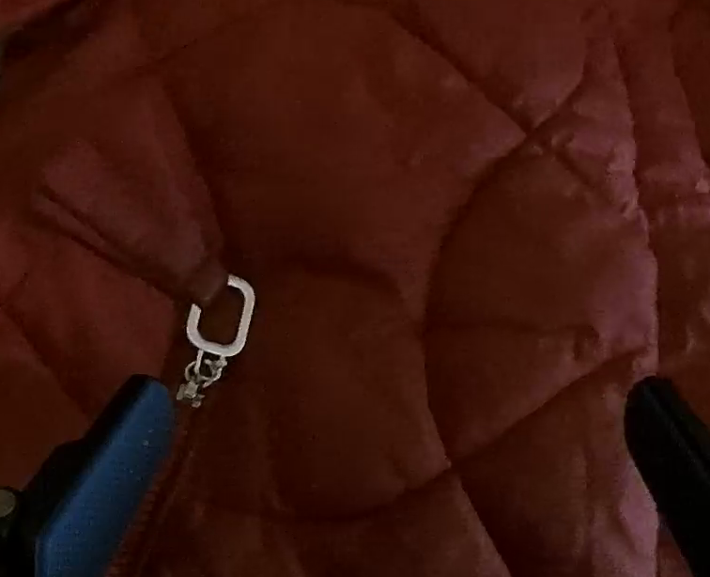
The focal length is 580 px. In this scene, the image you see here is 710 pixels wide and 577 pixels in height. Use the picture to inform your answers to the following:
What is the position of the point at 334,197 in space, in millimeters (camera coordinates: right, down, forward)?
(-6, -26, 163)

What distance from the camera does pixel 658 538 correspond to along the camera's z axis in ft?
0.510

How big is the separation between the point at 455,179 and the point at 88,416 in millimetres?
125

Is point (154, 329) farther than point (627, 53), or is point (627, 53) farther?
point (627, 53)

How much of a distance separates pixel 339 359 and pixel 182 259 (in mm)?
51

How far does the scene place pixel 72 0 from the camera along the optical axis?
0.169 m

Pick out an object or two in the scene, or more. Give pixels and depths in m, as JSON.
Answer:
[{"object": "dark red quilted jacket", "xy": [388, 186], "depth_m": 0.165}]

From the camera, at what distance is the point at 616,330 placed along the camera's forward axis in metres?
0.168

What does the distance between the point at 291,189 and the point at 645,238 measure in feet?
0.403

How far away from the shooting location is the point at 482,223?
16.8 cm

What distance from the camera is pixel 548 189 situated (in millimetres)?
175

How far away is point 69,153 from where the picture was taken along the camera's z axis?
0.148 metres

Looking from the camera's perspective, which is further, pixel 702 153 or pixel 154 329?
pixel 702 153

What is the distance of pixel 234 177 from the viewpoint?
6.49 inches

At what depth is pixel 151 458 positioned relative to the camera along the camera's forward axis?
0.342 ft

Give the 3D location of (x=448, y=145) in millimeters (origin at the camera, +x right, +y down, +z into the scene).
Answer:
(28, -43, 171)

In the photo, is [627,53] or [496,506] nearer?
[496,506]

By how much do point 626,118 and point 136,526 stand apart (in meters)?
0.219
